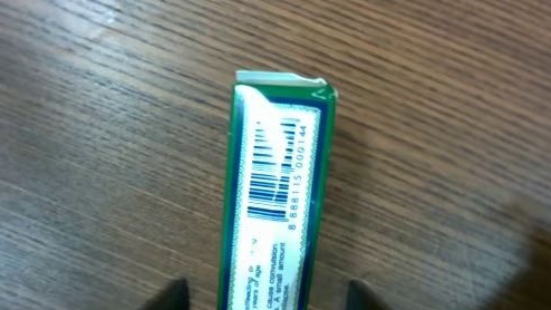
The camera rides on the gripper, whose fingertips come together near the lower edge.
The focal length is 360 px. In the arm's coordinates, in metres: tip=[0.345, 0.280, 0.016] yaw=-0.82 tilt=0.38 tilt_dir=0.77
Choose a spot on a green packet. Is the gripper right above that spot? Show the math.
Green packet: at (283, 102)
Going straight down, the gripper lands at: (265, 296)
Gap right in the image ≈ 0.004 m
Gap up in the image ≈ 0.048 m
Image right, in the arm's axes = (cos(yaw), sin(yaw)) = (cos(-0.82), sin(-0.82)) = (0.682, -0.731)
Image up, in the arm's axes = (-sin(yaw), cos(yaw)) = (0.731, 0.682)
Move = gap right · image right + gap up · image up = 0.004 · (0.682, -0.731) + 0.048 · (0.731, 0.682) = (0.038, 0.030) m
Goal = tip + move = (0.345, 0.280) + (0.038, 0.030) = (0.383, 0.310) m
Length of the move = √(0.038² + 0.030²) = 0.048 m
Lined up (within 0.02 m)? 0.048 ≥ 0.02, so no
